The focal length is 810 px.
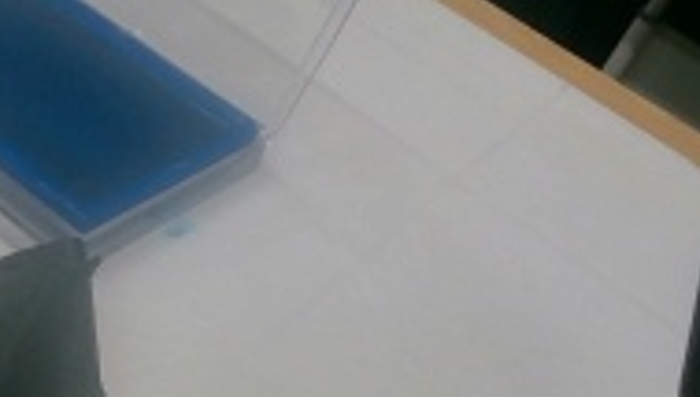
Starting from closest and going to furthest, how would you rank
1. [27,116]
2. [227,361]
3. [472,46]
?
[227,361] < [27,116] < [472,46]

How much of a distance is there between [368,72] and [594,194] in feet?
0.376

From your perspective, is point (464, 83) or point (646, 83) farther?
point (646, 83)

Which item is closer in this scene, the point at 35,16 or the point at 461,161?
the point at 35,16

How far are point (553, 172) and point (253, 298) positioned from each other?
6.99 inches

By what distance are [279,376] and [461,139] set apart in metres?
0.171

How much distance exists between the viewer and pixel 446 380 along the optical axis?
23.8cm

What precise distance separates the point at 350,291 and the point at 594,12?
5.081 ft

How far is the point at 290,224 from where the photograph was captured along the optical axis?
26.9cm

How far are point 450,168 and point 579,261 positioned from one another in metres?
0.063

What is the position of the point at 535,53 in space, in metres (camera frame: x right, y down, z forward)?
(0.115, -0.089, 0.514)

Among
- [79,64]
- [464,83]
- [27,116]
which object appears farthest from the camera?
[464,83]

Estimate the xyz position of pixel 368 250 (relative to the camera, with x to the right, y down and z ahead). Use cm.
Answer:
(0.6, 1.8, 27.3)

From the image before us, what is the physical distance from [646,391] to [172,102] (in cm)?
18.6

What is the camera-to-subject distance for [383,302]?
25.5 cm

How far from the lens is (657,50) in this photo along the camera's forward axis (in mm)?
1613

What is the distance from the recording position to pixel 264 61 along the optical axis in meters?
0.288

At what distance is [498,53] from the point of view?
0.442 meters

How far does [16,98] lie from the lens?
246mm

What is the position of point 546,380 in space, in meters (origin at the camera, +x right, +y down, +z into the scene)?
(0.062, 0.058, 0.254)

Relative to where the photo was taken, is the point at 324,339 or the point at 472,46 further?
the point at 472,46

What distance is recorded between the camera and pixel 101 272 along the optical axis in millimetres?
222

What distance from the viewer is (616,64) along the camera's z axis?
164.5 cm
